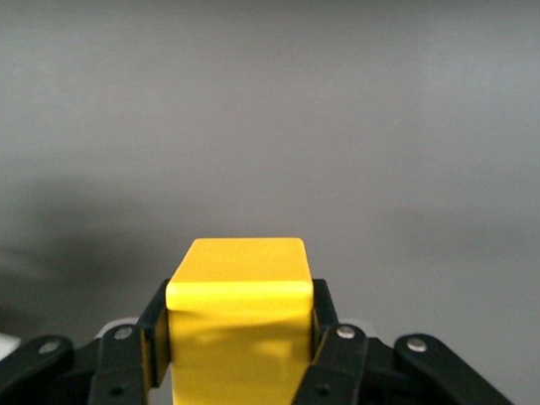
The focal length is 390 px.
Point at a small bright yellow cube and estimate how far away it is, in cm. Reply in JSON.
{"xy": [240, 293], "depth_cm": 12.2}
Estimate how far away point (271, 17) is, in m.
0.431
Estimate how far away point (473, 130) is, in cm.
44.5
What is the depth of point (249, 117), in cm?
44.9
